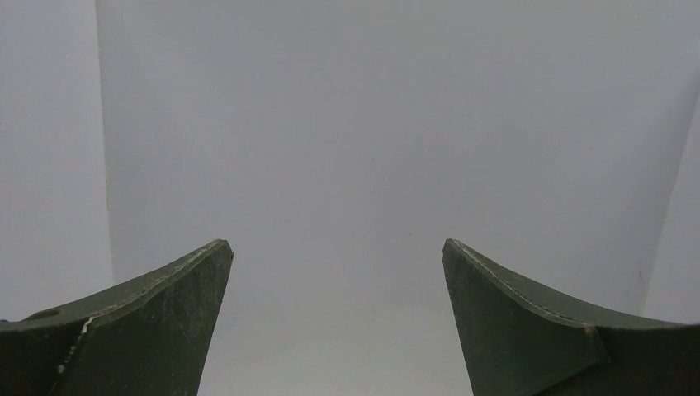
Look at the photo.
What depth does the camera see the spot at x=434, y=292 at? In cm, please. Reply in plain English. The depth of the spot at x=434, y=292 is 75.9 centimeters.
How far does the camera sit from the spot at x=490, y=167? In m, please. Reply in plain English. The spot at x=490, y=167 is at a depth of 0.709 meters.
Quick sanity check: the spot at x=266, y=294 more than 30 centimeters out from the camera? Yep
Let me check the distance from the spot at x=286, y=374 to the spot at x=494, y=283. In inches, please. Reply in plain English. Taking depth into account, the spot at x=286, y=374 and the spot at x=494, y=283 are 30.2 inches apart.
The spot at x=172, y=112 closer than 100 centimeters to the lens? Yep
